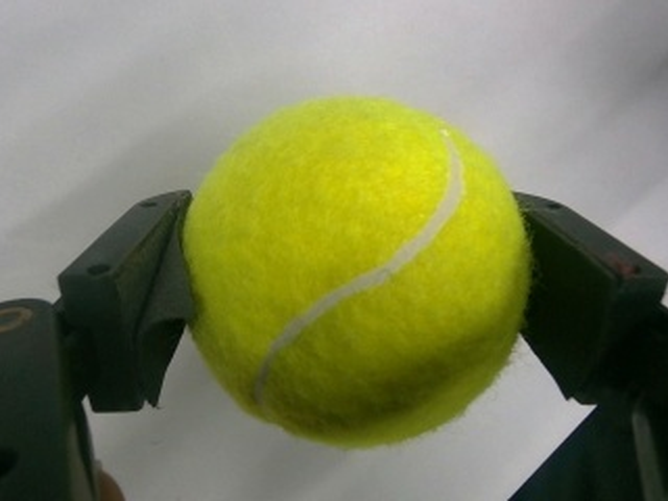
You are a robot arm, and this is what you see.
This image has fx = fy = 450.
In terms of distance to the camera, between the yellow tennis ball located at (358, 272) and the spot at (51, 86) the larger belongs to the spot at (51, 86).
The spot at (443, 462) and the yellow tennis ball located at (358, 272) are 14cm apart.
The vector from the spot at (84, 341) to the spot at (61, 159) has a length of 9cm.
The spot at (184, 284) appears at a camera distance of 7cm.
